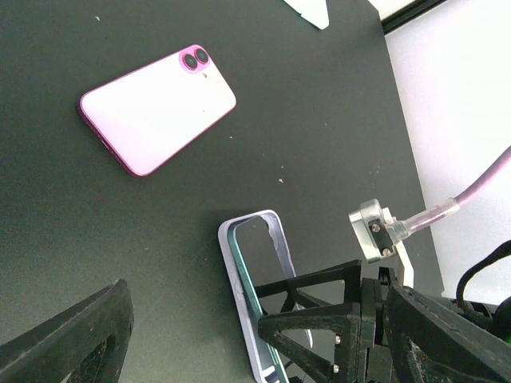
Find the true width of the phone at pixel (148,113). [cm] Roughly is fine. Roughly 7 centimeters.
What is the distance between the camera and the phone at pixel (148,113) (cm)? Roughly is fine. Roughly 24 centimeters.
